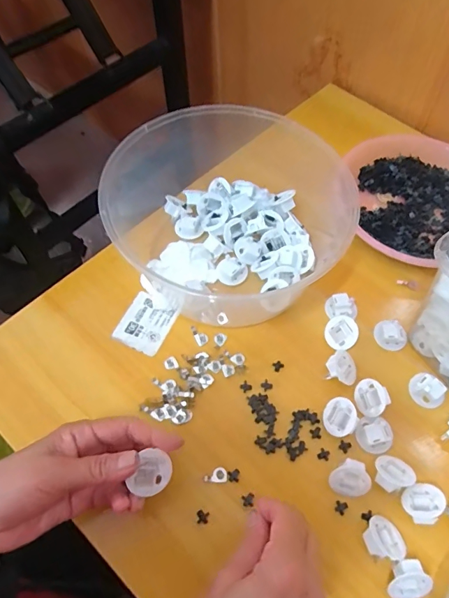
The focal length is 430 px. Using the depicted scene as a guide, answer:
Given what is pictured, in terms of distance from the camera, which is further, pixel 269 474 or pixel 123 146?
pixel 123 146

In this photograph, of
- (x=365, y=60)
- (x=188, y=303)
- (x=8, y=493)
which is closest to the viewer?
(x=8, y=493)

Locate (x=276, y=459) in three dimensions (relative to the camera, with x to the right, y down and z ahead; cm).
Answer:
(4.7, 13.7, 36.7)

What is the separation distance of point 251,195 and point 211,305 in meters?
0.144

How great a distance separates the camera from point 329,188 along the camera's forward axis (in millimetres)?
454

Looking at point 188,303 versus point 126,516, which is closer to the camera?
point 126,516

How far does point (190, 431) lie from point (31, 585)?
190mm

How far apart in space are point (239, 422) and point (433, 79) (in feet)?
1.614

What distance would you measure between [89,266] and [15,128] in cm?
23.4

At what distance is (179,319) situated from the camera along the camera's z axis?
0.432 m

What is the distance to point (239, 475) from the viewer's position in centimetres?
36.1

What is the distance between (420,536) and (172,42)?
0.731 m

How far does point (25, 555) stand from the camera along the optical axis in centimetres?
40.0

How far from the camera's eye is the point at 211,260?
46.1cm

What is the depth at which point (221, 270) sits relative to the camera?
45.0 cm

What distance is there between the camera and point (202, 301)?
1.405ft

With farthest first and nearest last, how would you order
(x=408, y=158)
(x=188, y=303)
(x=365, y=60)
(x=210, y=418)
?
(x=365, y=60)
(x=408, y=158)
(x=188, y=303)
(x=210, y=418)

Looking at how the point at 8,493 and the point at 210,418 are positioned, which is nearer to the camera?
the point at 8,493

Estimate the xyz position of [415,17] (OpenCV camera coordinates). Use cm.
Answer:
(23.7, -34.6, 50.2)

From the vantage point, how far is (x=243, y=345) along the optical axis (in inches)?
16.45

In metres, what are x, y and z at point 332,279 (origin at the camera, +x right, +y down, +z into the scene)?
(0.121, -0.021, 0.464)

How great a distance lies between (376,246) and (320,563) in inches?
11.57

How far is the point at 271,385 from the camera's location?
1.308 feet
